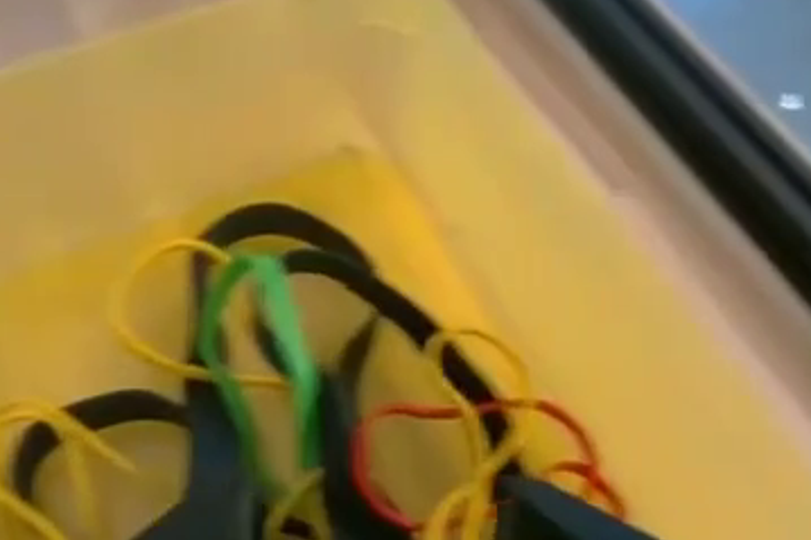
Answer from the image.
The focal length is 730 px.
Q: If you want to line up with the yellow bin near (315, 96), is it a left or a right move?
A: Left.
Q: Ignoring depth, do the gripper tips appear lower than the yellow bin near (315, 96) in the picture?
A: Yes.
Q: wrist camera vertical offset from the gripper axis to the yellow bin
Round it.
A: Jog 2 in up.
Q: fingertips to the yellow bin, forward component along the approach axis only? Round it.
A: The yellow bin: 6 in.
